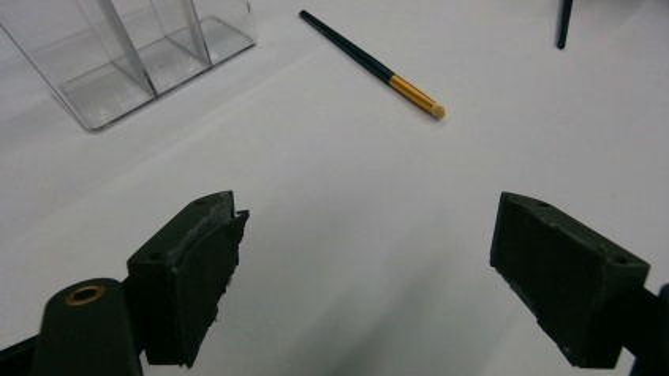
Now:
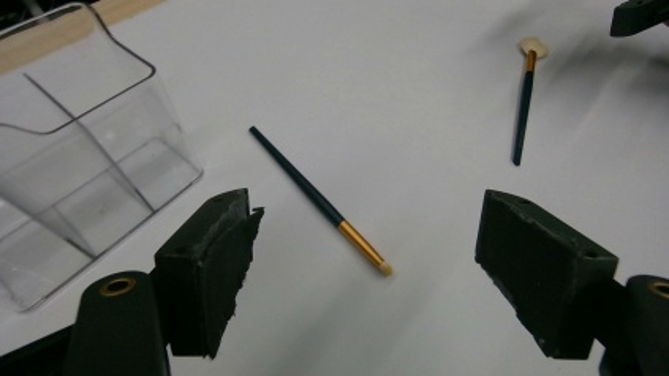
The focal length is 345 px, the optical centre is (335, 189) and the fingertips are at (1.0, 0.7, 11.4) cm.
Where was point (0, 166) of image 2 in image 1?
out of view
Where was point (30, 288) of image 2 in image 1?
[98, 113]
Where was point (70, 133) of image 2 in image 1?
out of view
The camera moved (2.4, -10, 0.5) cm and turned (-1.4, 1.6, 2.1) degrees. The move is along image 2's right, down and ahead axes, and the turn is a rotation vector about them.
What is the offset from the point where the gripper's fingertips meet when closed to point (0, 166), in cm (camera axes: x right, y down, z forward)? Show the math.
Same point in image 1: out of view, so can't triangulate
Depth ≈ 13.7 cm
Right of the camera = (x − centre x) × depth / focal length = (0 − 335) × 13.7 / 345 = -13.3 cm
Down from the camera = (y − centre y) × depth / focal length = (166 − 189) × 13.7 / 345 = -0.9 cm
From the fingertips = (right, down, depth) − fingertips = (-13.3, -0.9, 13.7) − (1.0, 0.7, 11.4) = (-14.3, -1.6, 2.3) cm
Between the fingers? no
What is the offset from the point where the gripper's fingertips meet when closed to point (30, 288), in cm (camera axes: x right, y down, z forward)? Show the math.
Same point in image 1: (98, 113)
Lens distortion: small
Corrected for the turn = (98, 113) rotated by (1.4, -1.6, -2.1) degrees = (79, 112)
Shift in y = 112 − 288 = -176 px
Pixels from centre = 112 − 189 = -77 px
Depth = (focal length × move down − pixels from centre × move ahead) / shift = (345 × (-10) − (-77) × 0.5) / (-176) = (-3450 − (-38.5)) / (-176) = -3411.5 / (-176) = 19.4 cm
Right of the camera ≈ -17.3 cm
Down from the camera ≈ 5.6 cm
From the fingertips = (right, down, depth) − fingertips = (-17.3, 5.6, 19.4) − (1.0, 0.7, 11.4) = (-18.3, 4.9, 8.0) cm
Between the fingers? no
